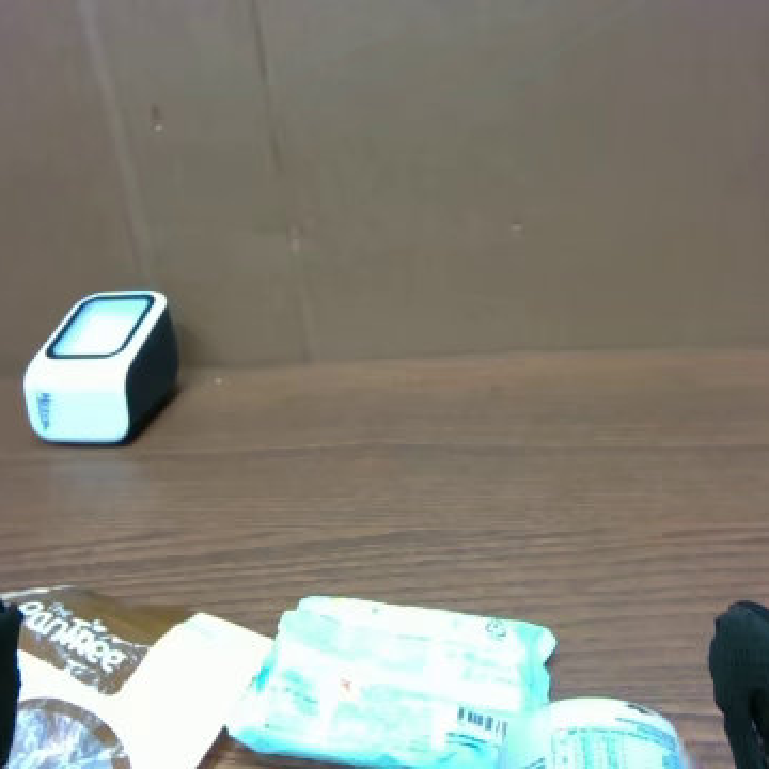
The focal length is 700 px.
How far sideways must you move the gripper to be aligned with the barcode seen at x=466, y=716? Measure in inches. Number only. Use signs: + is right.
1.2
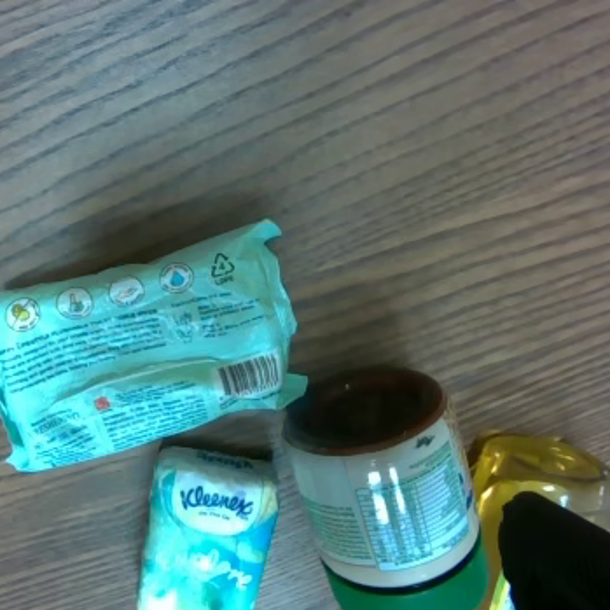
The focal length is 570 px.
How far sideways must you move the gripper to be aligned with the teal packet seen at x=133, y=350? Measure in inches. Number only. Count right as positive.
-1.5
